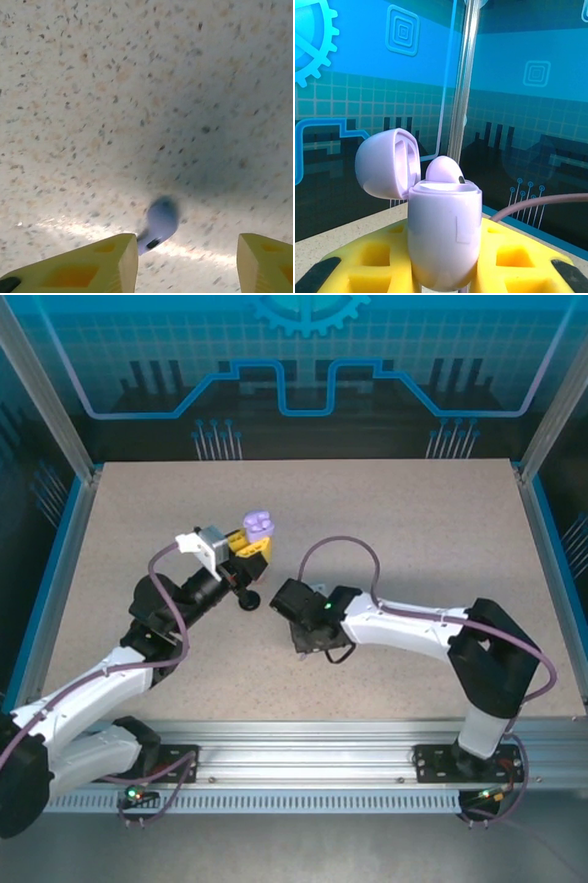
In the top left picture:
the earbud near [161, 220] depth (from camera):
14 centimetres
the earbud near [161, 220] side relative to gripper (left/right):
Left
